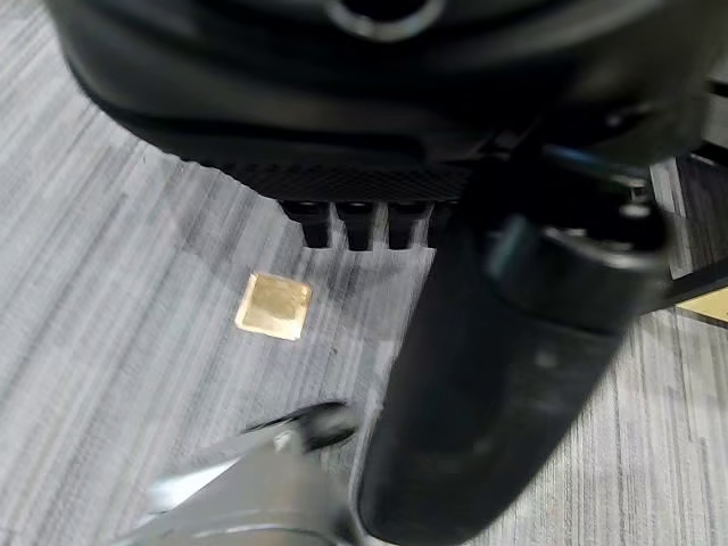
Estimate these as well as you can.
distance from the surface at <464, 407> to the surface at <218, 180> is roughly 30.7 inches
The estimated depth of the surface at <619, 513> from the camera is 23.8 inches.
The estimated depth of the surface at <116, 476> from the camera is 20.0 inches.
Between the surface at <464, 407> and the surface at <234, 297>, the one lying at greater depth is the surface at <234, 297>.
